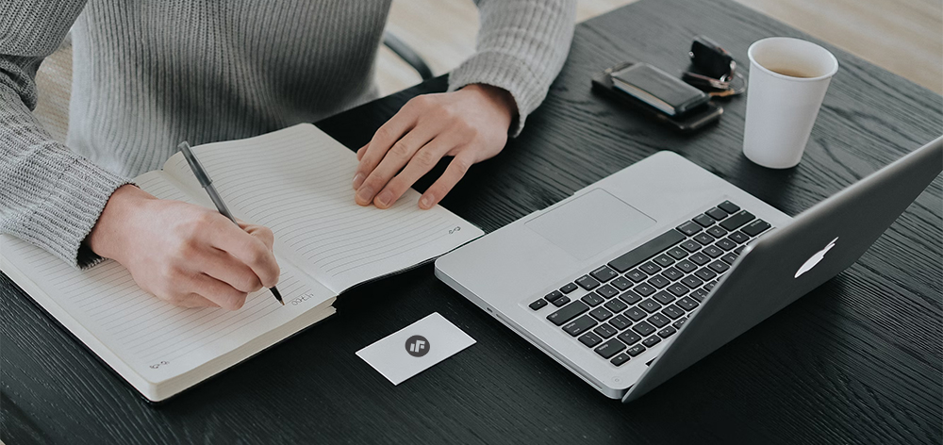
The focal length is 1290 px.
### What does the coffee cup located at [784, 98] measure across?
Options: 341 mm | 157 mm | 72 mm | 740 mm
72 mm

### real length of the pen located at [213, 195]?
Options: 153 mm | 281 mm | 957 mm | 519 mm
153 mm

### Depth of the black smartphone located at [678, 121] from the viewer?
Options: 298 mm | 1325 mm | 629 mm | 2791 mm
1325 mm

